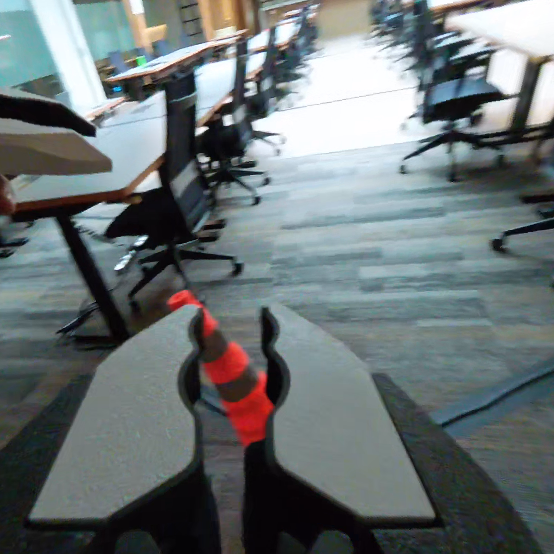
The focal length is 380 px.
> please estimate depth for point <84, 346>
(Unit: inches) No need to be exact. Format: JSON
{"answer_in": 74}
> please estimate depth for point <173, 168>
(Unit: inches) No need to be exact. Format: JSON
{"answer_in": 70}
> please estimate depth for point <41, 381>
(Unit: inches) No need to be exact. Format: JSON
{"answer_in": 67}
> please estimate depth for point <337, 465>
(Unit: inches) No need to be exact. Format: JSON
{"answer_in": 3}
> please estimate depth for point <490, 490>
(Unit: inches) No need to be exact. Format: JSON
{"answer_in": 3}
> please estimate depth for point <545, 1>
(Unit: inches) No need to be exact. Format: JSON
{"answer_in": 143}
